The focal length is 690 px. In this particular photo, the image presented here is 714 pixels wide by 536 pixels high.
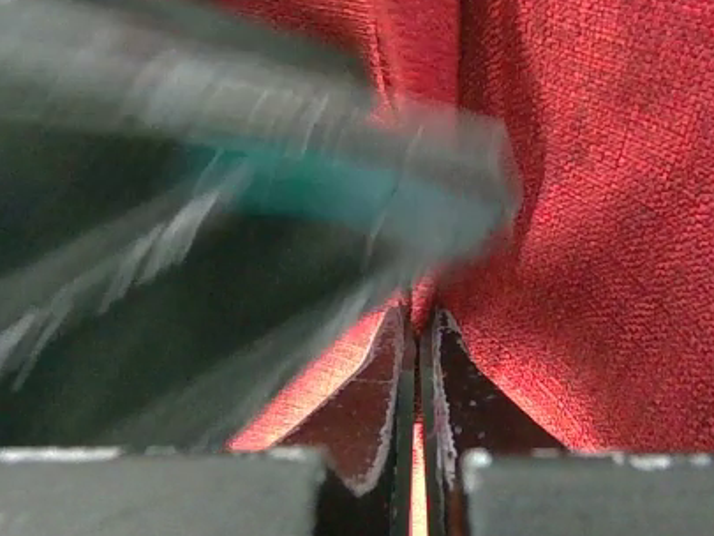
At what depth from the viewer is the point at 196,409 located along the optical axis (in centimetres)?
8.6

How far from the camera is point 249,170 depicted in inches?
2.96

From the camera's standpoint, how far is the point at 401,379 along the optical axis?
0.105 m

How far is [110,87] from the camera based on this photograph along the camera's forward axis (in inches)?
2.61

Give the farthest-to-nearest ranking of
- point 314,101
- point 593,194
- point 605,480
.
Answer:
point 593,194 → point 314,101 → point 605,480

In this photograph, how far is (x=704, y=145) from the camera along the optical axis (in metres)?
0.091

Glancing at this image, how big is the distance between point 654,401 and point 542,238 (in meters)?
0.033

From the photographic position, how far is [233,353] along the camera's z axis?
0.281 feet

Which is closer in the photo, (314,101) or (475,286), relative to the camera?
(314,101)

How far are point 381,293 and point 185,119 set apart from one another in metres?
0.034

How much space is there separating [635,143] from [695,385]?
3.9 cm

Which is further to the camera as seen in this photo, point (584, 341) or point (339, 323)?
point (584, 341)

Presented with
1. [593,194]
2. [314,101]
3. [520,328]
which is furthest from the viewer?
[520,328]

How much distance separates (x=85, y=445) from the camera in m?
0.083

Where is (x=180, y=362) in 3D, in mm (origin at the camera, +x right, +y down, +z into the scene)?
(-20, 11, 84)

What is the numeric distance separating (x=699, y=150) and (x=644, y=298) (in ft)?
0.085

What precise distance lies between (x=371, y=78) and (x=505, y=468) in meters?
0.097

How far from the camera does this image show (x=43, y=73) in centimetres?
6.4

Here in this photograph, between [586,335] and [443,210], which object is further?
[586,335]

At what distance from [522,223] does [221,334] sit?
60mm

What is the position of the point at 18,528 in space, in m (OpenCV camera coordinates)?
(-0.016, 0.012, 0.035)

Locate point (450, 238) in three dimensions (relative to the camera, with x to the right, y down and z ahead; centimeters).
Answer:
(1.3, -0.4, 9.2)

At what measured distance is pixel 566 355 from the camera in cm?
12.3
